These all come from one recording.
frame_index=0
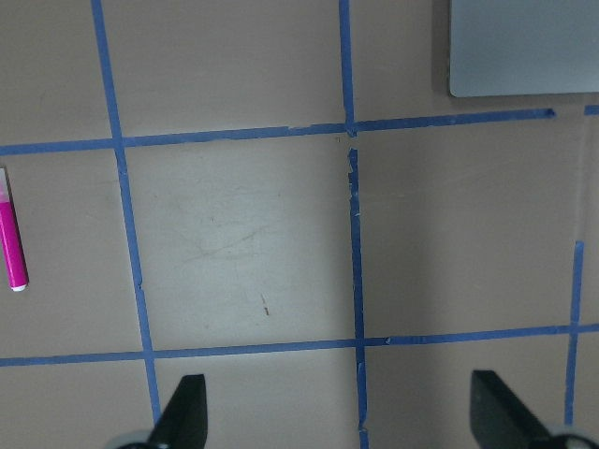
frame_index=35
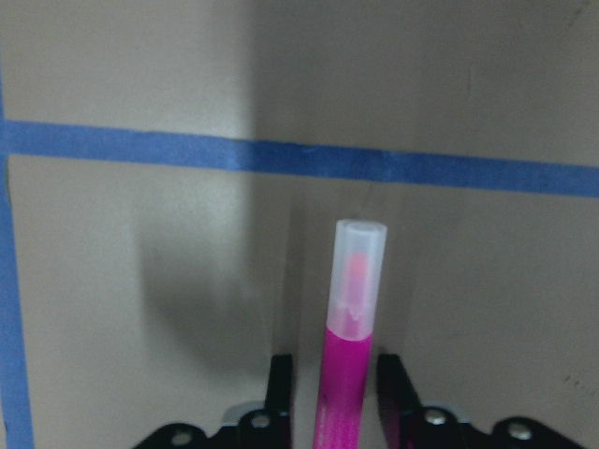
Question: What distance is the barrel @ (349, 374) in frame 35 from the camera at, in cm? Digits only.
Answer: 14.5

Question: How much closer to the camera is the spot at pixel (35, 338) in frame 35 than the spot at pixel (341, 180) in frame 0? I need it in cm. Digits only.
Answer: 29.9

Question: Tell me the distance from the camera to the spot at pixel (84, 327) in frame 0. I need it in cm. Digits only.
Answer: 48.6

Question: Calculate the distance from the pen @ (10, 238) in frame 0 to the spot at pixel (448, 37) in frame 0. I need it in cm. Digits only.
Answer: 49.7

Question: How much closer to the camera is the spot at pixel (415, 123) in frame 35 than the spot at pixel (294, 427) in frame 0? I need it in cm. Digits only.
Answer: 37.3

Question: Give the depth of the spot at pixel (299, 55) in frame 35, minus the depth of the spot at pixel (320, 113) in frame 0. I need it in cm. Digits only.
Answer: -30.8

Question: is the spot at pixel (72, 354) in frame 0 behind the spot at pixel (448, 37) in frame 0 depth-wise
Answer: yes

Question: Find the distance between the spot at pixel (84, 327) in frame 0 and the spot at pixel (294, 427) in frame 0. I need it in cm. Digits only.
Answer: 26.7

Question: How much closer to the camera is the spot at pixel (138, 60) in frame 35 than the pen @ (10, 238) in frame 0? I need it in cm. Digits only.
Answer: 33.0

